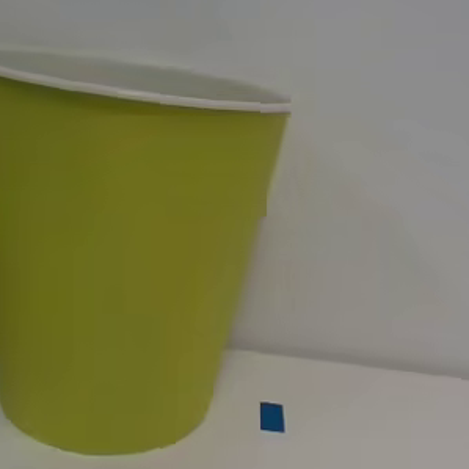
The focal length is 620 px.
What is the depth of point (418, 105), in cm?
48.2
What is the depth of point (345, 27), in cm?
45.6
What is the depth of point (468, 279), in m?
0.553
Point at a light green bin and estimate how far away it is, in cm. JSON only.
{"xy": [119, 273], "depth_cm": 34.3}
